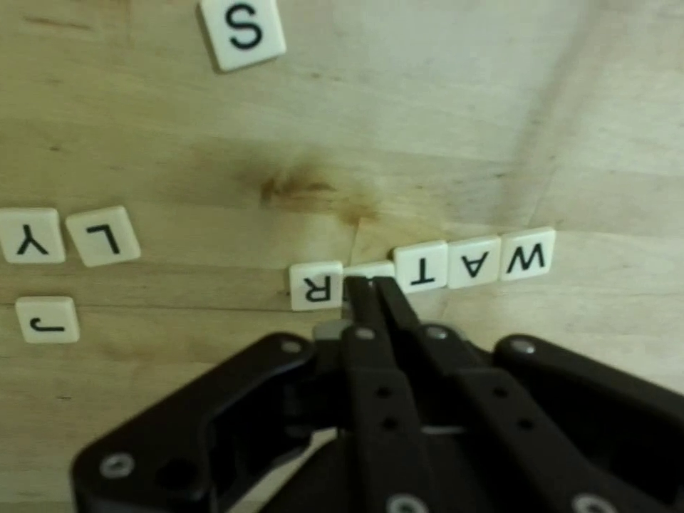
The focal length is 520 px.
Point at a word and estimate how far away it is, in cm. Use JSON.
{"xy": [438, 264], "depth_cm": 18.5}
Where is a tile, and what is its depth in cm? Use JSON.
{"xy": [27, 226], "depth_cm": 16.4}
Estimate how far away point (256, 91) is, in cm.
15.0
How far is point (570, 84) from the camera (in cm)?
15.7
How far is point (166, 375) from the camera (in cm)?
21.0
